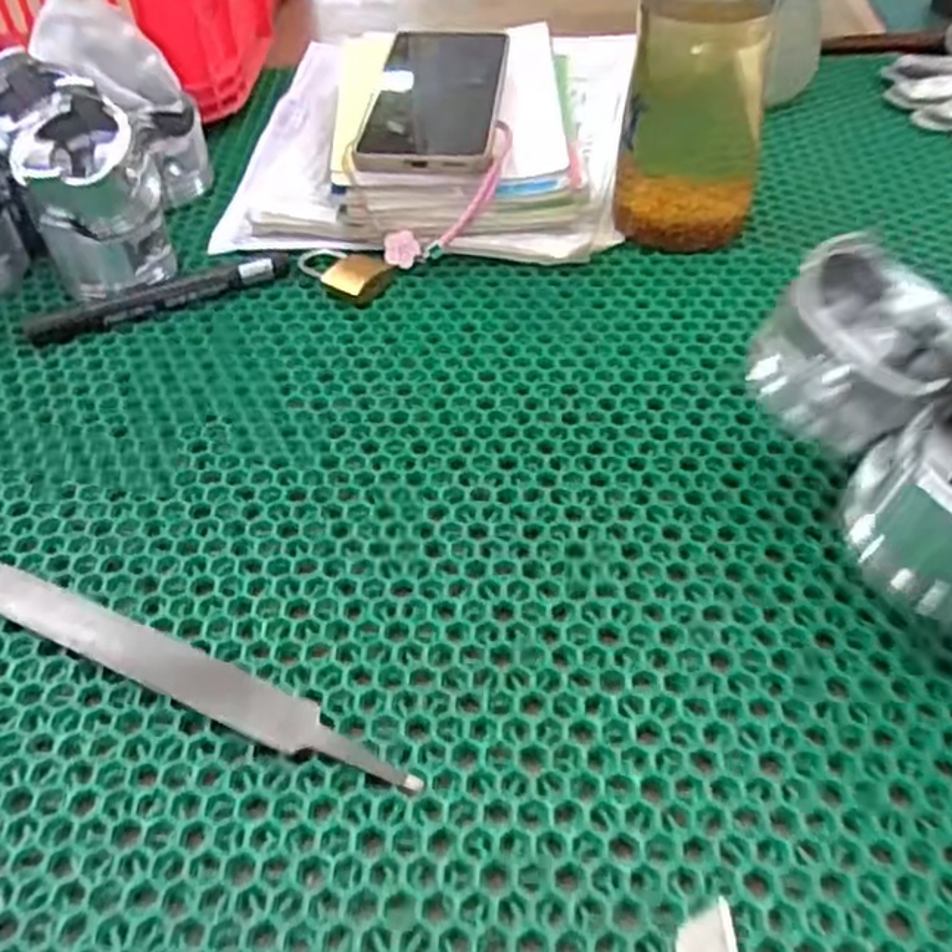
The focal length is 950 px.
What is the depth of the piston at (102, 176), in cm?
51.7
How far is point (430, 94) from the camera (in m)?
0.57
